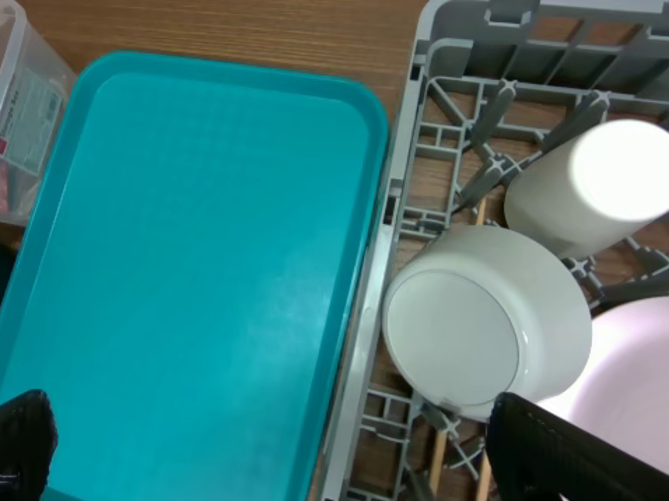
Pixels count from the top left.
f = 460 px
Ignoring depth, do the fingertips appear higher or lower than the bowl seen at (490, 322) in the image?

lower

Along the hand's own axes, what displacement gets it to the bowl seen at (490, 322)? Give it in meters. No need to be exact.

right: 0.12 meters, down: 0.06 meters, forward: 0.13 meters

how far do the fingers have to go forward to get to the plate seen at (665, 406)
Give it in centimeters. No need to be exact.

about 13 centimeters

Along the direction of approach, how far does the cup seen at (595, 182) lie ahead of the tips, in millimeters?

about 163 millimeters

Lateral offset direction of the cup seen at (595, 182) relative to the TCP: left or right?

right

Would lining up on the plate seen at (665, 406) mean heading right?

yes

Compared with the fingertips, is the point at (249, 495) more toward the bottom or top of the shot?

bottom

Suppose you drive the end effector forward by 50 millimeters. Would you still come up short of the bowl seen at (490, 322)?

yes

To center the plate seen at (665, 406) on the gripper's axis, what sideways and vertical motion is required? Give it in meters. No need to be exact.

right: 0.23 meters, down: 0.12 meters

